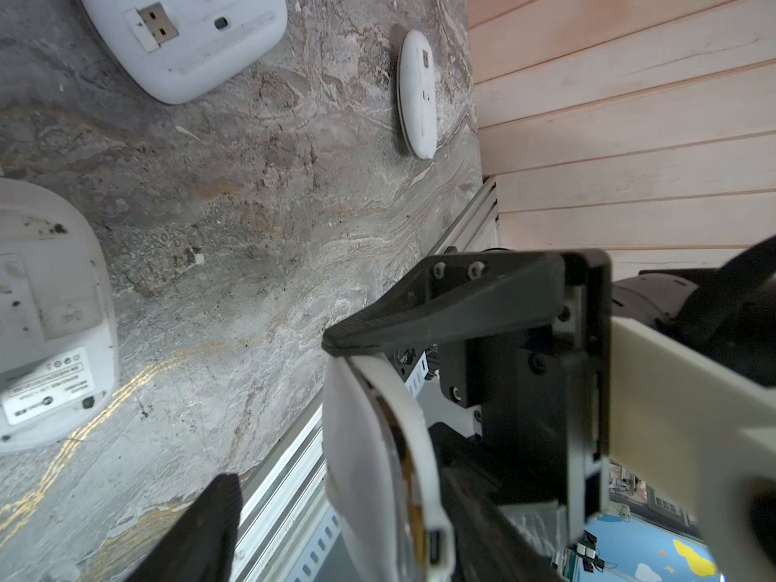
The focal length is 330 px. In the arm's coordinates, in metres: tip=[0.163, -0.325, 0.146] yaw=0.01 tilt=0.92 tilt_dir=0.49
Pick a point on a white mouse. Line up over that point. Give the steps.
White mouse: at (417, 61)
Going straight down, the gripper lands at: (339, 482)
Gap right in the image ≈ 0.230 m
Gap up in the image ≈ 0.239 m
Image right, in the arm's axes = (cos(yaw), sin(yaw)) = (cos(0.01), sin(0.01)) = (1.000, 0.010)
Image up, in the arm's axes = (-sin(yaw), cos(yaw)) = (-0.010, 1.000)
Move = gap right · image right + gap up · image up = 0.230 · (1.000, 0.010) + 0.239 · (-0.010, 1.000) = (0.228, 0.241) m
Goal = tip + move = (0.163, -0.325) + (0.228, 0.241) = (0.391, -0.084) m
Length of the move = √(0.228² + 0.241²) = 0.332 m
Lined up before moving (within 0.02 m)? 0.332 ≥ 0.02, so no
